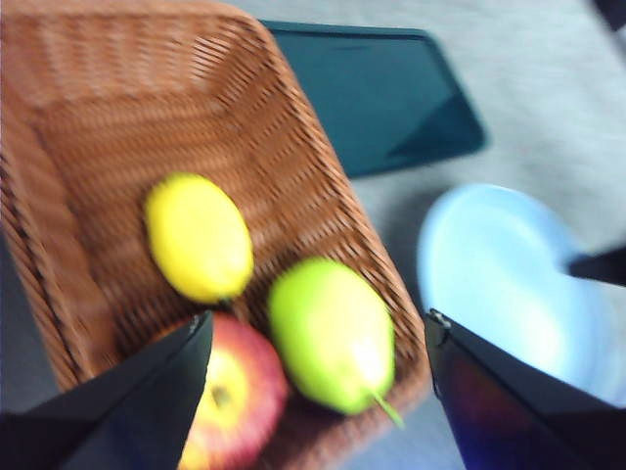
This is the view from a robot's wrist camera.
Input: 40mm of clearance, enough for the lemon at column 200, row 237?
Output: nope
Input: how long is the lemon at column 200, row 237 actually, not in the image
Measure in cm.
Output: 7.8cm
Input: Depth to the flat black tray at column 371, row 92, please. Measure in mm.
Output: 440mm
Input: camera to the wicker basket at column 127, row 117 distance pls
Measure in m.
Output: 0.308m
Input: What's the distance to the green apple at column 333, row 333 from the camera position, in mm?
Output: 238mm
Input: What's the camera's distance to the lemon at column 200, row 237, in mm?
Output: 245mm
